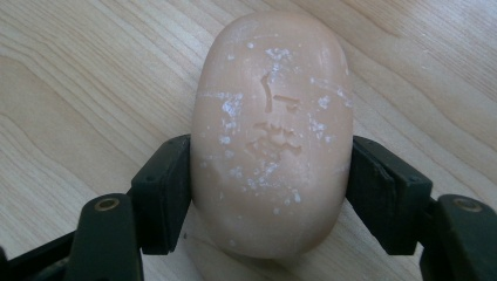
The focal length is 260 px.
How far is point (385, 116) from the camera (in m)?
0.110
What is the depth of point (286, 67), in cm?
7.5
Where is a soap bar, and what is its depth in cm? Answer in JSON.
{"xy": [271, 148], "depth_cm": 7.1}
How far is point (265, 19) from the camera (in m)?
0.081
